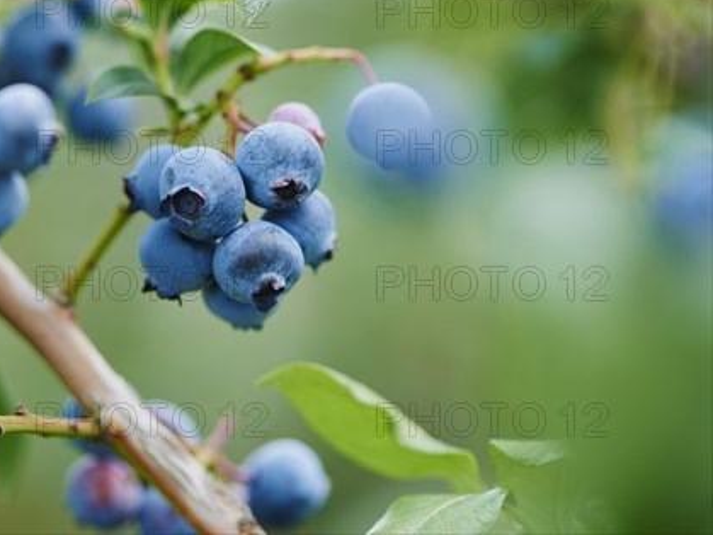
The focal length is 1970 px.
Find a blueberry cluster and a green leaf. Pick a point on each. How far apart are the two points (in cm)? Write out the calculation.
Blueberry cluster: at (130, 501), depth: about 40.7 cm
Green leaf: at (371, 428), depth: about 36.2 cm
Offset in the image plane: about 5.0 cm
Depth offset = 40.7 - 36.2 = 4.5 cm
Distance = sqrt(offset in the image plane^2 + depth offset^2) = sqrt(5.0^2 + 4.5^2) = 6.7 cm
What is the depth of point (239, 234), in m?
0.31
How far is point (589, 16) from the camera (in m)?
0.46
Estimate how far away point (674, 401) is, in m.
0.20
